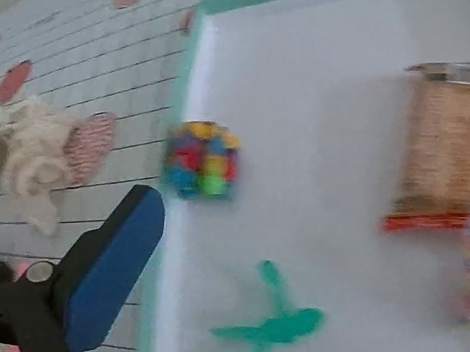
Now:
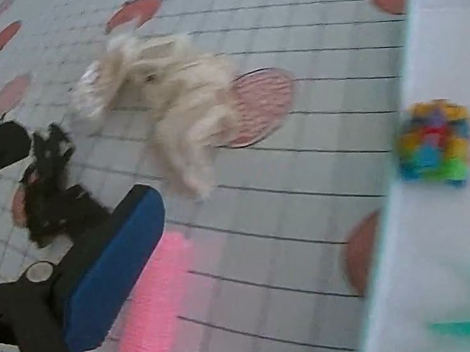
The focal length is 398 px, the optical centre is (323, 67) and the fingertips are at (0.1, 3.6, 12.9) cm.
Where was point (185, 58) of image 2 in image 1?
[32, 117]
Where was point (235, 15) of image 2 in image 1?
[81, 67]
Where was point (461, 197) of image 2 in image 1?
[234, 209]
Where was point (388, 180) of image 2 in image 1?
[168, 201]
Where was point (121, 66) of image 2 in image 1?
out of view
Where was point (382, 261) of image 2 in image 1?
[164, 274]
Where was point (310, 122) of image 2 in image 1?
[125, 156]
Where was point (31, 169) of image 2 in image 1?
out of view
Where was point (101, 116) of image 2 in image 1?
out of view
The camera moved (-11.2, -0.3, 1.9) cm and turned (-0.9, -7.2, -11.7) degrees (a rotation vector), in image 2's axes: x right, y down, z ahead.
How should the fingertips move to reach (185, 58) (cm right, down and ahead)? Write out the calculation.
In image 1: (32, 117)
Lens distortion: too large to triangulate
Depth by eye ≈ 28.7 cm
Right of the camera ≈ -10.4 cm
Down from the camera ≈ -0.6 cm
From the fingertips = (right, down, depth) - fingertips = (-10.4, -0.6, 28.7) - (0.1, 3.6, 12.9) = (-10.5, -4.2, 15.8) cm
Between the fingers? no
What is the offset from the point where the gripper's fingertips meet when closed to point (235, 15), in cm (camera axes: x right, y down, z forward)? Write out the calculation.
In image 1: (81, 67)
Lens distortion: too large to triangulate
Depth by eye ≈ 35.1 cm
Right of the camera = (x - centre x) · depth / focal length = (235 - 323) · 35.1 / 398 = -7.8 cm
Down from the camera = (y - centre y) · depth / focal length = (15 - 67) · 35.1 / 398 = -4.6 cm
From the fingertips = (right, down, depth) - fingertips = (-7.8, -4.6, 35.1) - (0.1, 3.6, 12.9) = (-7.9, -8.2, 22.2) cm
Between the fingers? no
